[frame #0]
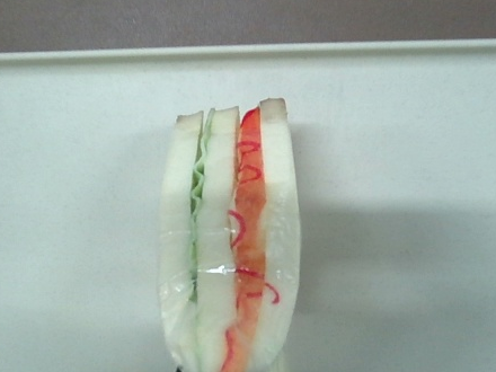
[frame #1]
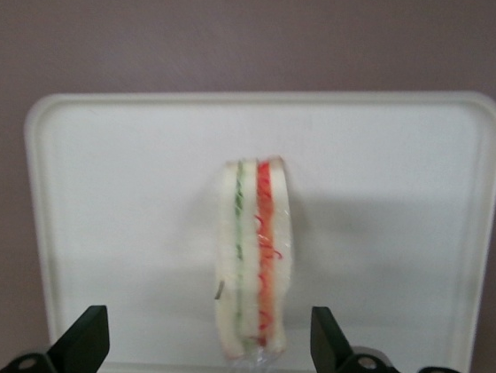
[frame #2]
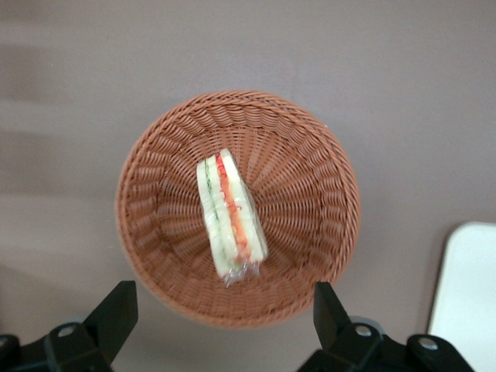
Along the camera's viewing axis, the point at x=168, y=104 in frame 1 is 281 millimeters out.
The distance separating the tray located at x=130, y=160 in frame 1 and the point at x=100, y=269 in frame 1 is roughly 105 millimeters.
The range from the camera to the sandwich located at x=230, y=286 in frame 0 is 142 millimeters.
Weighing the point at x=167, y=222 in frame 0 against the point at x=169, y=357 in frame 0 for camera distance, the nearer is the point at x=167, y=222 in frame 0.
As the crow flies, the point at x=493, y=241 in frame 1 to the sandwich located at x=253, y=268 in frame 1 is 210 millimeters.
